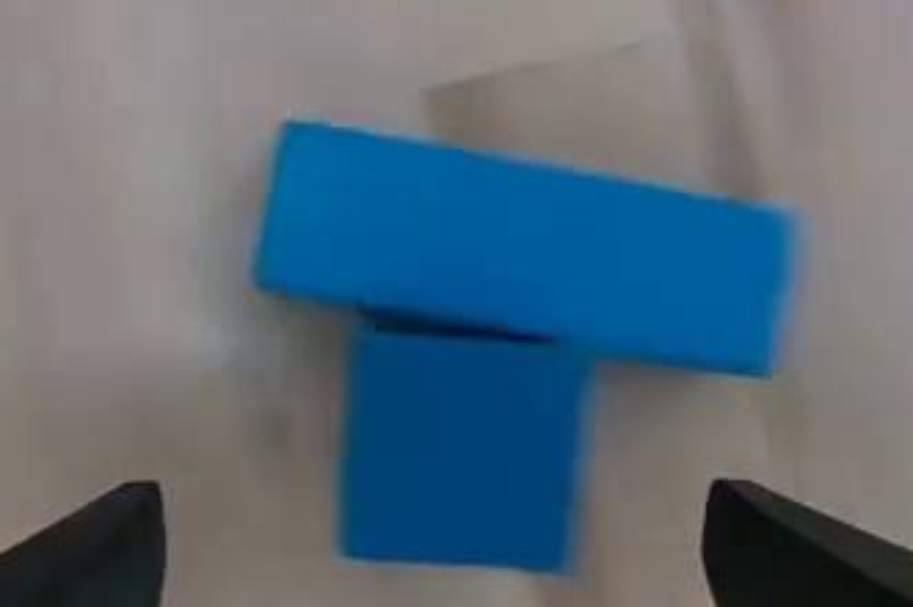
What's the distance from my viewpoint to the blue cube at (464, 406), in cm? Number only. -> 11.0
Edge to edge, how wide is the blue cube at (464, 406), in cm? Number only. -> 2.8
